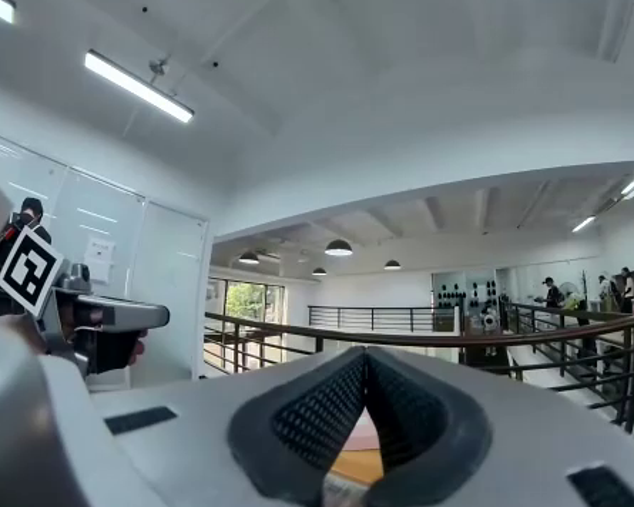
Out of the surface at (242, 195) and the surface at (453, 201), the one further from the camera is the surface at (453, 201).
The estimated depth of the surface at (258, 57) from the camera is 1.91 m.
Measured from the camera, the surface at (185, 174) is 3.02 m away.
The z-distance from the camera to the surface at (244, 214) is 2.98 m.
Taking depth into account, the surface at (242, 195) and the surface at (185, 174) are 0.96 m apart.
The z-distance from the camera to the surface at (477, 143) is 1.25 m.
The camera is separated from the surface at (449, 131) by 1.42 m.
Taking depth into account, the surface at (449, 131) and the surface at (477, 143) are 0.28 m apart.
